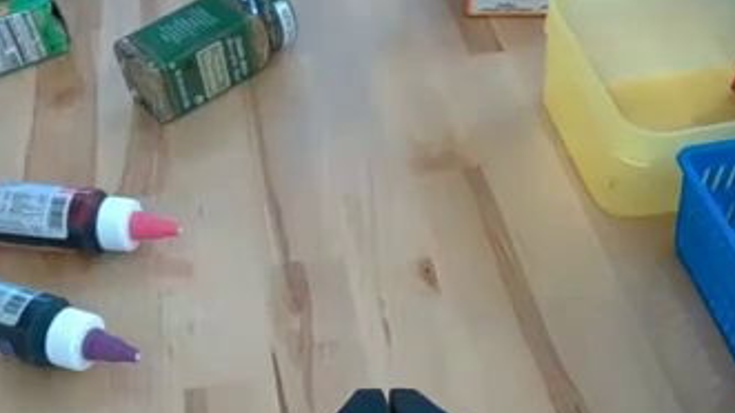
1. Suppose the image is mirrored so that its top and bottom trade places. Is the green spice jar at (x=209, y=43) then on the left or right side? Answer in JSON.
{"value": "left"}
2. If the yellow tray at (x=649, y=29) were pushed sideways toward the image's middle, would it go right or left? Answer in JSON.
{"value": "left"}
3. If air were blown at the green spice jar from the photo's middle outward, which way would the green spice jar be pushed, right or left? Answer in JSON.
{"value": "left"}
